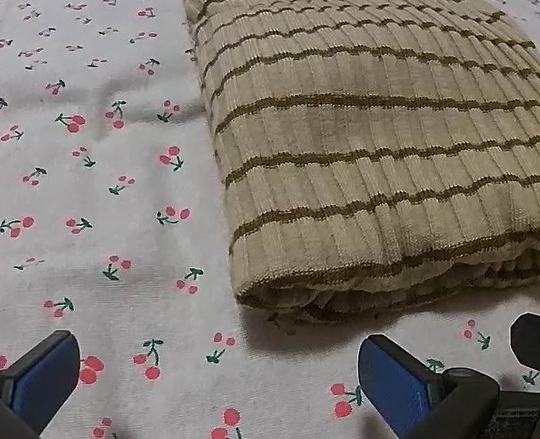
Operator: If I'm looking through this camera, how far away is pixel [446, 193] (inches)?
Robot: ~8.1 inches
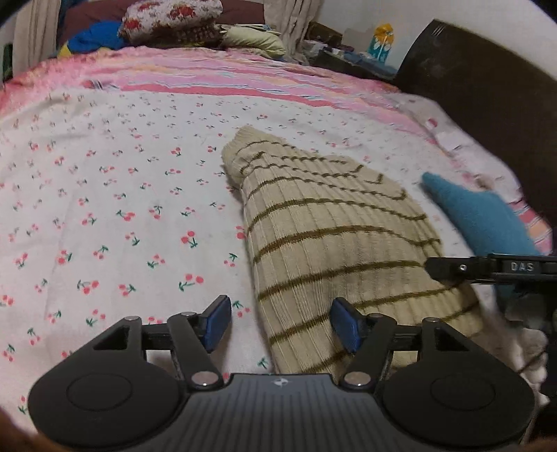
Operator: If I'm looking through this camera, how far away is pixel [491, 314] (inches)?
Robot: ~10.5 inches
